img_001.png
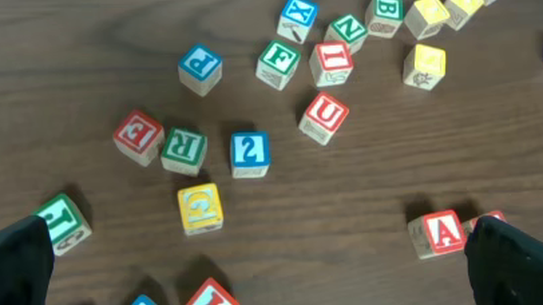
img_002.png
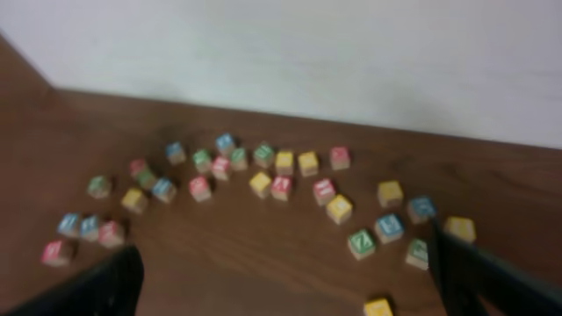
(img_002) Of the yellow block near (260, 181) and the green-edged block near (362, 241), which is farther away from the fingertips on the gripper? the yellow block
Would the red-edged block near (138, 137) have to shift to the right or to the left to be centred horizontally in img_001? right
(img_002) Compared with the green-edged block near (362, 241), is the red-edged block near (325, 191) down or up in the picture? up
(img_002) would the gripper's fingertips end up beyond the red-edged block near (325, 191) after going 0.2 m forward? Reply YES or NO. NO
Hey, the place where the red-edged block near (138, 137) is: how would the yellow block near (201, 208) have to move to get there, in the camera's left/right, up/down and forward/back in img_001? left by 0.053 m, up by 0.051 m, forward by 0.022 m
